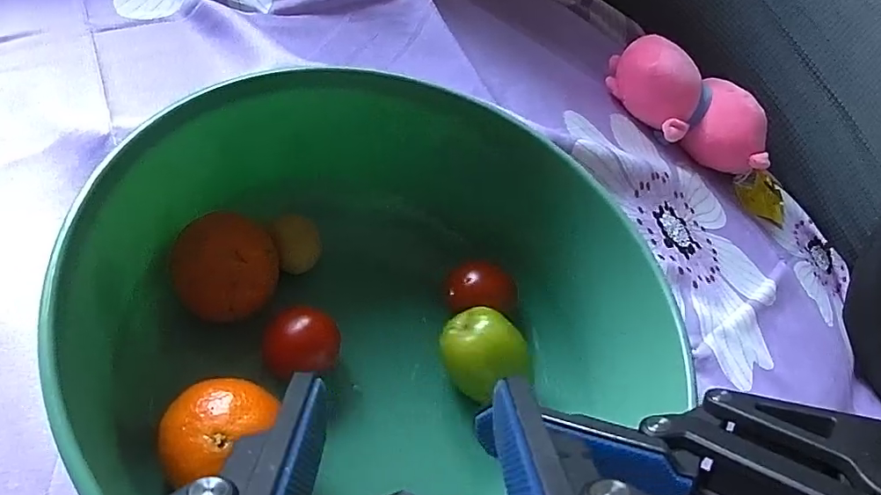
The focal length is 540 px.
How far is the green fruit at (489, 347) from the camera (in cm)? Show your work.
Physical size ≈ 3.1 cm
Opposite edges: (449, 373), (517, 330)
Size in the image = √((517 − 449)² + (373 − 330)²) = 80 px
Distance from the camera = focal length × physical size / size in the image = 540 × 3.1 / 80 = 20.9 cm
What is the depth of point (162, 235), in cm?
18.0
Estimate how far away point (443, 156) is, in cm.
22.5
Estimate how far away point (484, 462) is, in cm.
20.5
